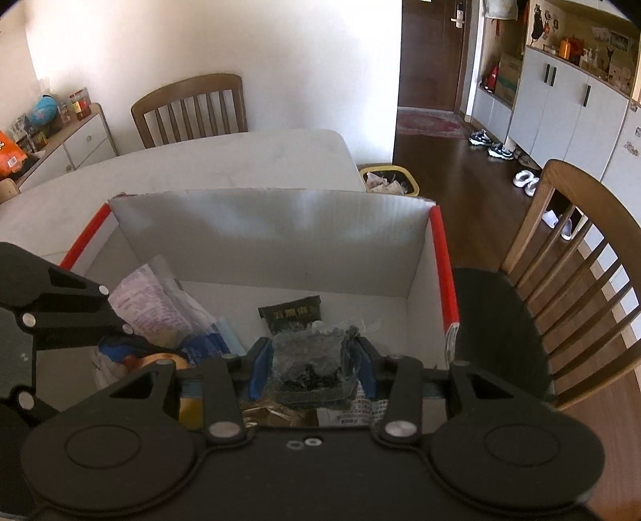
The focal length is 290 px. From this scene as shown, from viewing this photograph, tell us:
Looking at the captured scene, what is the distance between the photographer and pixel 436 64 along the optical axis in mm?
2053

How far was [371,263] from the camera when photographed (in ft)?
0.77

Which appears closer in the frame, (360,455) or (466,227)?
(360,455)

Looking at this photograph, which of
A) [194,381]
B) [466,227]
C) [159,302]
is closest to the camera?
[194,381]

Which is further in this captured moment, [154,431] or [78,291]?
[78,291]

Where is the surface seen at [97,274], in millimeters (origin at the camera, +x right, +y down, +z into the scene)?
(-187, 0, 210)

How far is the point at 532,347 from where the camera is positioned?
525 mm

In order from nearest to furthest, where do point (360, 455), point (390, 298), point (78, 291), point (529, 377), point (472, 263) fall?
point (360, 455) < point (78, 291) < point (390, 298) < point (529, 377) < point (472, 263)

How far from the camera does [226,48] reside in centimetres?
83.5

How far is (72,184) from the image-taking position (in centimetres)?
48.9

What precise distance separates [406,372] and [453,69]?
3038 mm

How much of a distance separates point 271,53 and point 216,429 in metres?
1.18

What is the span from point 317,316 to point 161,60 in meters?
1.20

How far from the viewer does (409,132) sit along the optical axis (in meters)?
2.10

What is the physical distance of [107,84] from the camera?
843 mm

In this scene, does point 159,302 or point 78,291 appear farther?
point 159,302

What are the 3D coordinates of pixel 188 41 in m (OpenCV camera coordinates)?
(-0.466, -0.864, 0.787)

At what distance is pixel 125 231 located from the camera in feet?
0.79

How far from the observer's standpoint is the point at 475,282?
64.4 centimetres

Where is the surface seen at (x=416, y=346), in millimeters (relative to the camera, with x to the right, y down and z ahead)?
(73, 51, 198)

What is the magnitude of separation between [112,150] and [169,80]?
17.18 inches

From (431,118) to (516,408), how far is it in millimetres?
2853

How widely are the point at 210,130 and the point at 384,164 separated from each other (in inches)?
30.31
